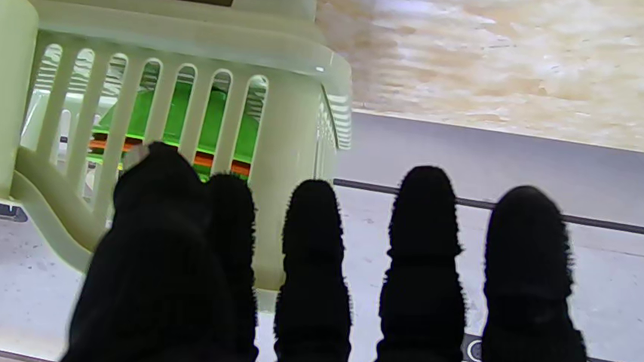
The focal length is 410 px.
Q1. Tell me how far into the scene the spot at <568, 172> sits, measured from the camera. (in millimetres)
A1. 489 mm

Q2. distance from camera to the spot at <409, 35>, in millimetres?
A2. 293 mm

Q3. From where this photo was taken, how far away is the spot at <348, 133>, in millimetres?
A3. 349 mm

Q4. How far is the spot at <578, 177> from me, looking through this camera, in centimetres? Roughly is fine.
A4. 49 cm

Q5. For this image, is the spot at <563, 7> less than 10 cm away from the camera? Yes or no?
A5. No

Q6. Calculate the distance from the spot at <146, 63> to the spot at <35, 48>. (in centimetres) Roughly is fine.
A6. 7 cm

